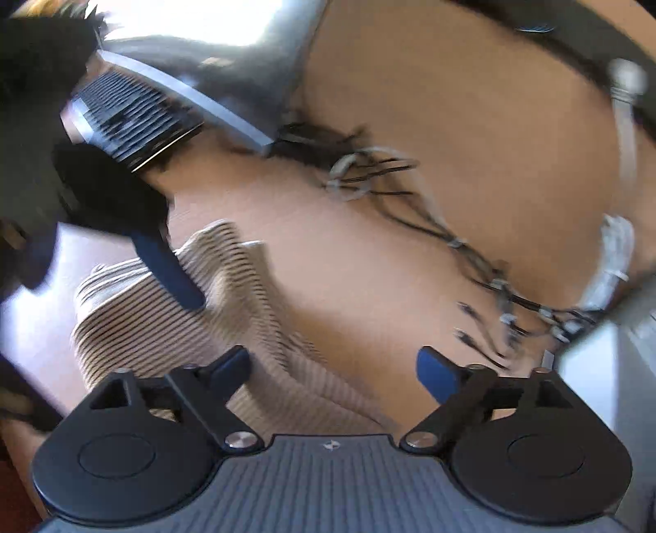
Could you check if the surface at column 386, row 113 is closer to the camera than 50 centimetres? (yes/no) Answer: yes
